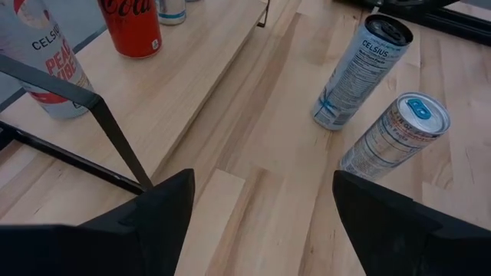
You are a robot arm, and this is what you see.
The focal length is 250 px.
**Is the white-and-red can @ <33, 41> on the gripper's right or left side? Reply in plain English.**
Measured against the claw, the white-and-red can @ <33, 41> lies left.

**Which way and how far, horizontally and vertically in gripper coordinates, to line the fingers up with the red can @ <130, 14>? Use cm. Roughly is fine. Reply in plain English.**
Aligning the claw with the red can @ <130, 14> in the tool frame takes 15 centimeters to the left and 10 centimeters up.

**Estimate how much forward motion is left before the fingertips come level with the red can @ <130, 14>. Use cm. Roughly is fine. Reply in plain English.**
The red can @ <130, 14> lies ahead of the gripper tips, along the gripper axis, by 23 centimeters.

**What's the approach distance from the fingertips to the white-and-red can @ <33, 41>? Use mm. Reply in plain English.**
Only counting the approach direction, the white-and-red can @ <33, 41> is forward of the fingertip plane by 130 millimeters.

